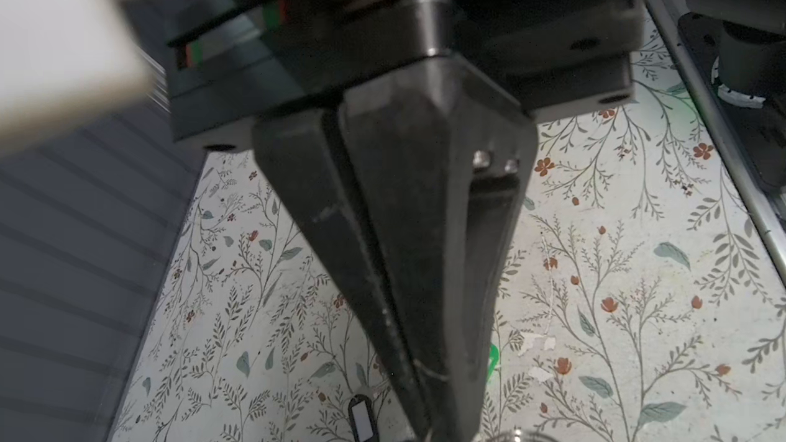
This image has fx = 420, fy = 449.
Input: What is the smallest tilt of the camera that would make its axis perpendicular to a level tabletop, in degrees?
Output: Roughly 45°.
